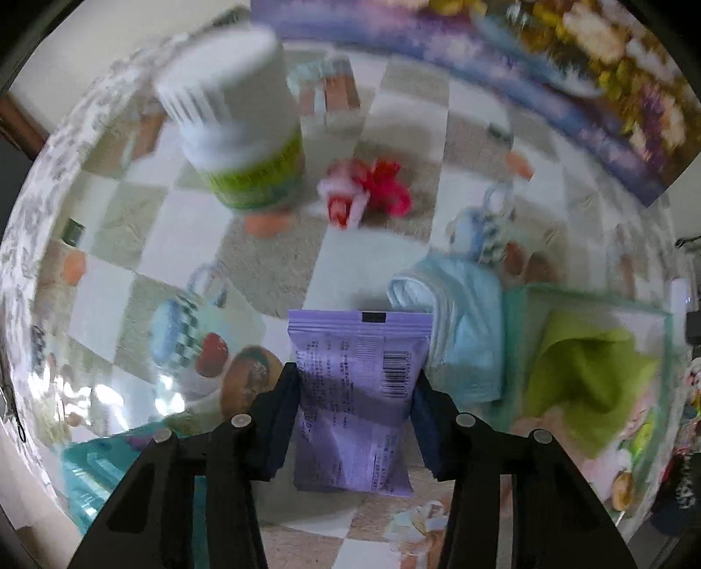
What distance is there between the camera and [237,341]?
141mm

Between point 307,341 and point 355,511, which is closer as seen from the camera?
point 307,341

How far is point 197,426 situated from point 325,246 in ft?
0.444

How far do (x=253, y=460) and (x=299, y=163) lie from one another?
135mm

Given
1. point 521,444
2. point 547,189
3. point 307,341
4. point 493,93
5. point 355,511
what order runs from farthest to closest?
point 493,93 → point 547,189 → point 355,511 → point 307,341 → point 521,444

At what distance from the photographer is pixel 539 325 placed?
0.149 meters

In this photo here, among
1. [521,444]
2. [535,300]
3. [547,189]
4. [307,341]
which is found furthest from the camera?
[547,189]

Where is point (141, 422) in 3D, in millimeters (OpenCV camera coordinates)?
(-141, 90, 122)

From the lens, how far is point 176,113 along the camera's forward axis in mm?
69

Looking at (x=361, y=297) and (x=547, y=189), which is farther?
(x=547, y=189)

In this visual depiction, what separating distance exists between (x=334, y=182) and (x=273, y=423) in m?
0.116

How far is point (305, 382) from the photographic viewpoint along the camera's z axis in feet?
0.339

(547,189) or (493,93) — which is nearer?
(547,189)

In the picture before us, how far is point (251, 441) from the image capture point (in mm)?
66

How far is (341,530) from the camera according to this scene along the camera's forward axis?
0.387ft

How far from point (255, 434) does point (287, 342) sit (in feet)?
0.249

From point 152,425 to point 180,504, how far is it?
10.8 centimetres

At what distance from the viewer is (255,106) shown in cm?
7.9

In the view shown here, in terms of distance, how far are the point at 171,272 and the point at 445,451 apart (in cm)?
17.3

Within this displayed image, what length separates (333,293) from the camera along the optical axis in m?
0.150

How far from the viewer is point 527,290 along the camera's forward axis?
4.93 inches

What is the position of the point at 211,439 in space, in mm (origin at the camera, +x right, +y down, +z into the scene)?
(-41, 44, 61)

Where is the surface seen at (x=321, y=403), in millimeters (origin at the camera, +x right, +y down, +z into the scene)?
(-12, 49, 104)
